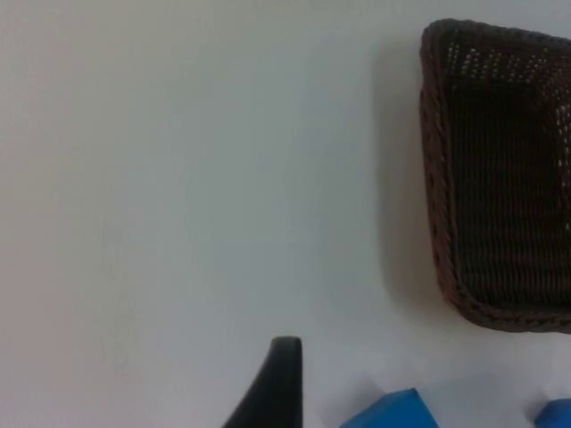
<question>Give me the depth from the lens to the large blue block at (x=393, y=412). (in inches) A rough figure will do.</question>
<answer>Roughly 15in.</answer>
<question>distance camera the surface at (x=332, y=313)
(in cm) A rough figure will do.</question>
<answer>Its depth is about 44cm.</answer>
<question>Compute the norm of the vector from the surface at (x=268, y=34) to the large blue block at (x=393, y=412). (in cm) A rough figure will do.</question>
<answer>About 37cm.</answer>
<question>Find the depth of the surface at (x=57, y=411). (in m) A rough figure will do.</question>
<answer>Estimated at 0.37m.</answer>
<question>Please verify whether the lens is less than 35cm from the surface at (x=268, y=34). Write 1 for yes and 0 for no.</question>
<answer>0</answer>
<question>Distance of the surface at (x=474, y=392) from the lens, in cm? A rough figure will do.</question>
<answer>That's 45cm.</answer>
